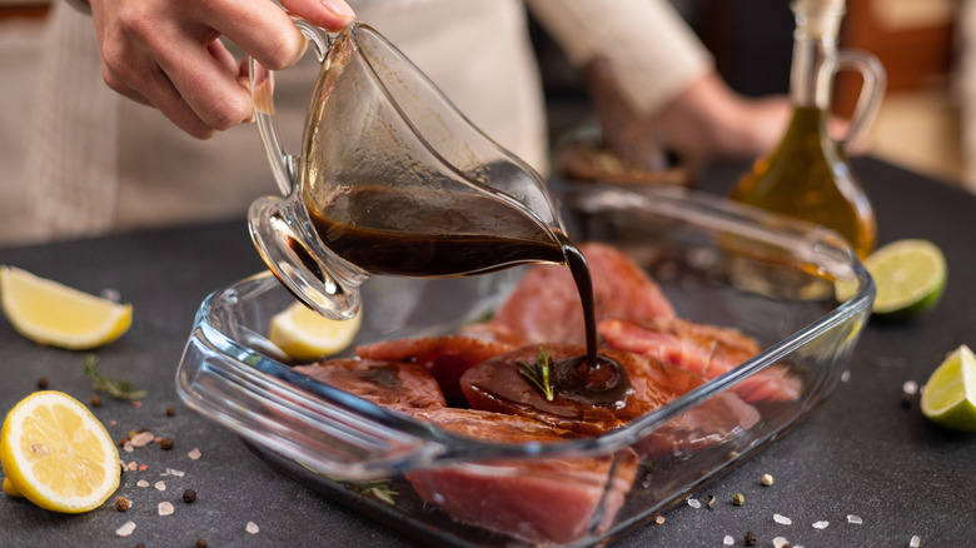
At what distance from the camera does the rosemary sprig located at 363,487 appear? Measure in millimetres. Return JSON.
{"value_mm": 675}
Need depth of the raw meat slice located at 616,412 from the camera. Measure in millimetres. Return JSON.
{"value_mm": 697}
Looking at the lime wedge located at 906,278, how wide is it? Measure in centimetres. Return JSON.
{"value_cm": 5.4}
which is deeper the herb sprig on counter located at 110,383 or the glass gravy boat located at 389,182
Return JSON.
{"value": "herb sprig on counter"}
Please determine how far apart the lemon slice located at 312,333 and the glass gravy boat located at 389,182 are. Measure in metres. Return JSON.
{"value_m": 0.143}
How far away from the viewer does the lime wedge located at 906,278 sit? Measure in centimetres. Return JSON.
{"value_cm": 92.2}
